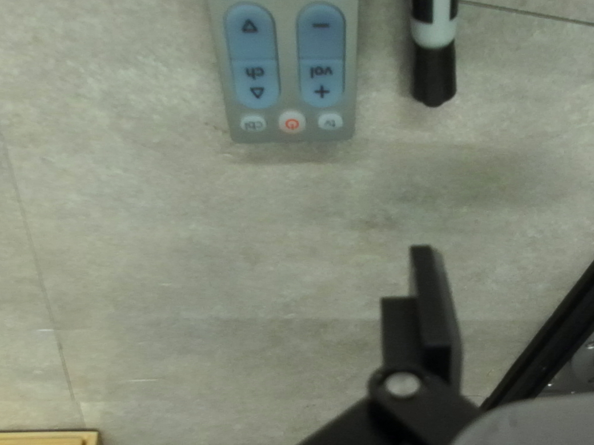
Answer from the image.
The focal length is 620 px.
**Find the depth of the spot at (450, 372). Answer in centimetres. Leave out the unit.**
10.8

**Depth reading at the spot at (386, 36), in centimetres? Leave out the unit.**
23.0

**What distance separates the spot at (543, 125) from the spot at (386, 36), in centimetres? Leave out the unit.**
8.4

**How far does the spot at (471, 104) lie from the point of view of this shot, in centimetres? Leave out the unit.**
25.2

**Distance of the spot at (155, 442) from the lens, in centimetres? Leave out the unit.**
47.7

**How far does the spot at (117, 136) lie from the point of view of this shot, in centimetres? Leave out the unit.**
26.4

**What is the depth value of the spot at (543, 125), in centimetres? Leave out the unit.**
26.0

**Are the camera and the spot at (77, 236) less than 14 cm apart? Return a boolean.**
False

